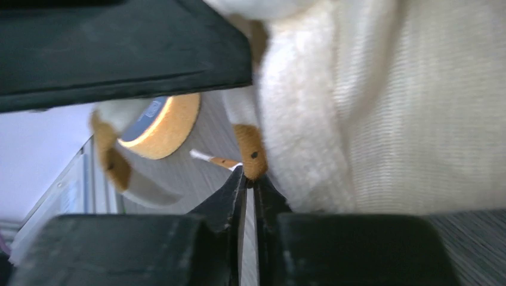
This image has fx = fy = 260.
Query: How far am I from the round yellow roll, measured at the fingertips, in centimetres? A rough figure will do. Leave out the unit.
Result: 15
